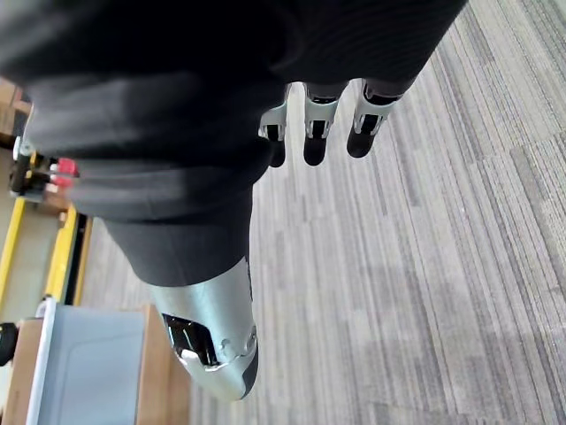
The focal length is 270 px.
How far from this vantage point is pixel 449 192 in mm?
557

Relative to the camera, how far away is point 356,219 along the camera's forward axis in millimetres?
701

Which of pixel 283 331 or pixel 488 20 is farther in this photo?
pixel 283 331

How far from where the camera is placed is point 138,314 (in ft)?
3.42

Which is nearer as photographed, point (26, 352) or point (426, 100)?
point (426, 100)

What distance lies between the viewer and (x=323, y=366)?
2.259 feet

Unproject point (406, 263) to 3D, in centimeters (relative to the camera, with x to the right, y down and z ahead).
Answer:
(29.0, 9.1, 59.1)

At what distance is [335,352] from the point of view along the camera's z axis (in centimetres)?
67.0

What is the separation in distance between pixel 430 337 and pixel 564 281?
0.23 meters

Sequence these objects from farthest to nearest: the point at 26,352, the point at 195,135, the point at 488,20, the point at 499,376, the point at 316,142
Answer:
the point at 26,352
the point at 488,20
the point at 499,376
the point at 316,142
the point at 195,135

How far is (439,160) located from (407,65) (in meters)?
0.62

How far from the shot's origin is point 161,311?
6.8 centimetres

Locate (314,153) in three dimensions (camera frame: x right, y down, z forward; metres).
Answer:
(0.028, -0.049, 0.191)

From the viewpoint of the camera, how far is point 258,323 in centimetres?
89.4

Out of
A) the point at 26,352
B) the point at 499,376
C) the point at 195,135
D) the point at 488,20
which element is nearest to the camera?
the point at 195,135

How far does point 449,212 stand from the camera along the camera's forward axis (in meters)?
0.55

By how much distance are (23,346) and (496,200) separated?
1289 millimetres

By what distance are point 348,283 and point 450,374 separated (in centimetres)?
26.6

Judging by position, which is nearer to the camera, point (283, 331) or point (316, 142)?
point (316, 142)

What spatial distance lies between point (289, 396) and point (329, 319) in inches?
10.03

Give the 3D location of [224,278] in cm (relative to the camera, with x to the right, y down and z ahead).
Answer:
(-1.2, 1.4, 6.4)

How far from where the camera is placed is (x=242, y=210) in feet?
0.21

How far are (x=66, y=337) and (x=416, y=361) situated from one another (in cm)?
100.4
